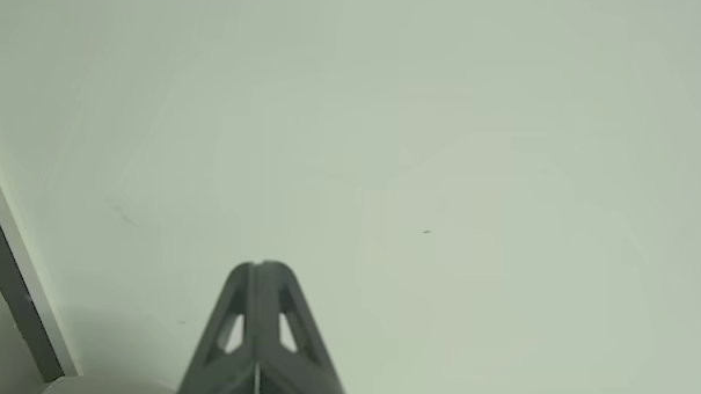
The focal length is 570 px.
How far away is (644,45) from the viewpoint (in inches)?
25.35

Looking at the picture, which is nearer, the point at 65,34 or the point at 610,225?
the point at 65,34

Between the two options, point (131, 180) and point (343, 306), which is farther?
point (343, 306)

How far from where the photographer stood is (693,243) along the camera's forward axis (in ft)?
2.403

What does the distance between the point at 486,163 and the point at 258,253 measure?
0.290 metres

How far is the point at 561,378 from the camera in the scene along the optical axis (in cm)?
80.5

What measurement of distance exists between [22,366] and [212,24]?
60.2 cm

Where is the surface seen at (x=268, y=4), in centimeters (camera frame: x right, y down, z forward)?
(-8.2, -19.4, 57.9)

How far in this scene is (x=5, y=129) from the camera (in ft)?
1.949

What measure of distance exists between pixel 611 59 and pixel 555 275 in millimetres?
273

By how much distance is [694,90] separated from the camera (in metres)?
0.670

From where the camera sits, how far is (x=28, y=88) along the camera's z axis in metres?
0.578

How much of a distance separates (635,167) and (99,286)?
0.677 m

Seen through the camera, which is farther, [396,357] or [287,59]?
[396,357]

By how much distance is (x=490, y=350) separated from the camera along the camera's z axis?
0.809 meters

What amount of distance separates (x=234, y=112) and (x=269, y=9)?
113mm

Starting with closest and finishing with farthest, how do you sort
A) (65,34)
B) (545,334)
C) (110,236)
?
(65,34) < (110,236) < (545,334)

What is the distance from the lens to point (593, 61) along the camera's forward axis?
64.7 cm

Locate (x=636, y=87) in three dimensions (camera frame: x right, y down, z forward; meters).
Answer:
(0.303, -0.115, 0.663)

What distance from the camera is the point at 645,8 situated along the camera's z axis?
0.627 metres

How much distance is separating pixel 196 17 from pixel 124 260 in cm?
31.7

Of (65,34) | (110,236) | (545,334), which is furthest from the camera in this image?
(545,334)

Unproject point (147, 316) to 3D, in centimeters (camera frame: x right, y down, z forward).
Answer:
(-27.7, 16.5, 73.4)
